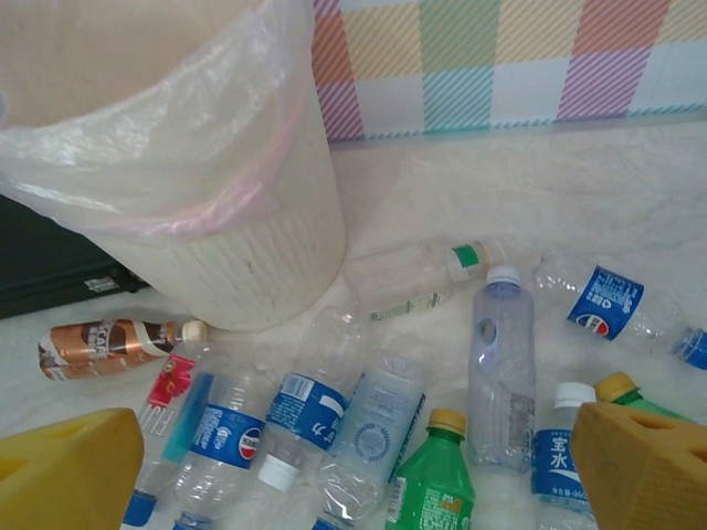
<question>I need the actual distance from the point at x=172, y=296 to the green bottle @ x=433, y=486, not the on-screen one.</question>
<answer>28.7 cm or so.</answer>
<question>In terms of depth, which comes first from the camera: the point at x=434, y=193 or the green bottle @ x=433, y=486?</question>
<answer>The green bottle @ x=433, y=486, by the look of it.</answer>
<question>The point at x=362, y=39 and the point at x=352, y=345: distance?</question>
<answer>About 36.3 cm, straight-line.</answer>
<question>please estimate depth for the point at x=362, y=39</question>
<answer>I'd estimate 51.4 cm.</answer>
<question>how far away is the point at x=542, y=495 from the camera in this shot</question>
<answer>Close to 30.8 cm.</answer>
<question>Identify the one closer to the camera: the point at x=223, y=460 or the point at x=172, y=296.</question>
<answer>The point at x=223, y=460 is closest.</answer>
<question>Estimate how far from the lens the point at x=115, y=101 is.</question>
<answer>Looks like 43.8 cm.</answer>
